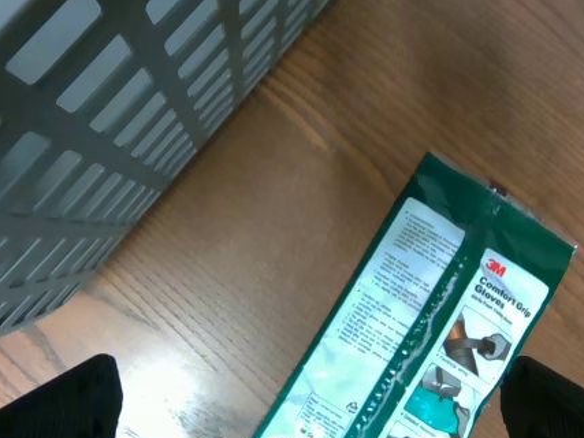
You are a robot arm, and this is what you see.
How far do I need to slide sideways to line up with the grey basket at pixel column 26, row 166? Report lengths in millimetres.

81 millimetres left

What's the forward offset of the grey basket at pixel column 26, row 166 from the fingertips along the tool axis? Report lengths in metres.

approximately 0.05 metres

